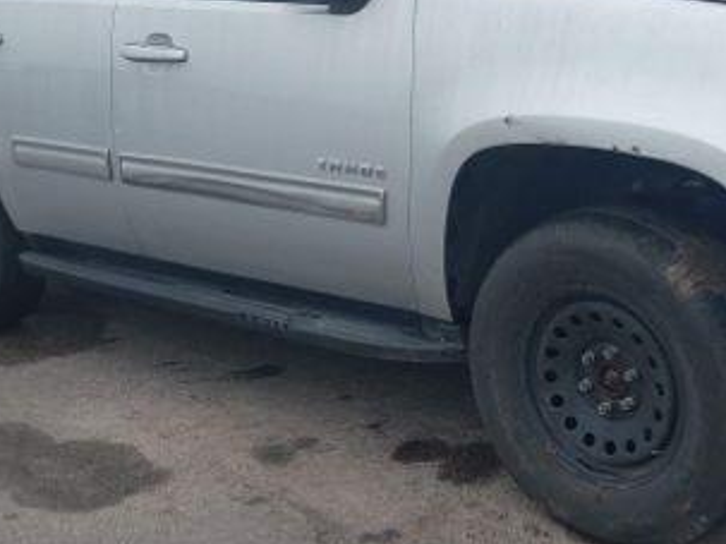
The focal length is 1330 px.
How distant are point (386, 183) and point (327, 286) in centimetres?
47

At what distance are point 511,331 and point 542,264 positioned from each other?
0.71 feet

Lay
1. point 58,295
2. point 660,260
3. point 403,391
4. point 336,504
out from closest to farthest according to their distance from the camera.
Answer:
point 660,260 < point 336,504 < point 403,391 < point 58,295

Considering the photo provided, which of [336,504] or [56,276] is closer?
[336,504]

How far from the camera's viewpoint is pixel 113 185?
14.1ft

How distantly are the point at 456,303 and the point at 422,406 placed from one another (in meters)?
0.80

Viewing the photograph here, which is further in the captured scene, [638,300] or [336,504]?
[336,504]

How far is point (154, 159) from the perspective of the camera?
4.11 metres

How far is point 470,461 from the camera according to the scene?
3840 millimetres

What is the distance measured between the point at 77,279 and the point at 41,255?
1.03 feet

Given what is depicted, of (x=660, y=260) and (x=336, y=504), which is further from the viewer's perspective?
(x=336, y=504)

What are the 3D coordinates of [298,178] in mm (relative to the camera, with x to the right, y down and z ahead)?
(-176, -258, 3693)

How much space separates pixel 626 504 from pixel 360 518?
2.40 feet

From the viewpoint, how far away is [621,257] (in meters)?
3.01

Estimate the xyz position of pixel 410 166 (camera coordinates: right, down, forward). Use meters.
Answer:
(0.12, -0.27, 3.40)

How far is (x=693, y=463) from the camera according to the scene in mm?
2997

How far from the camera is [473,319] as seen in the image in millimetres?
3405

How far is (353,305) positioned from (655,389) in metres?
1.04

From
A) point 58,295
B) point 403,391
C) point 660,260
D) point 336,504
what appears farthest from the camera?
point 58,295

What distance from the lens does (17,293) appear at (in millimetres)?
5136

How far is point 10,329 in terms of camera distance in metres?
5.32

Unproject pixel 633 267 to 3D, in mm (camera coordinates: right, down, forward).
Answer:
(616, -10, 2985)

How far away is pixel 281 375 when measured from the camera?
4654mm
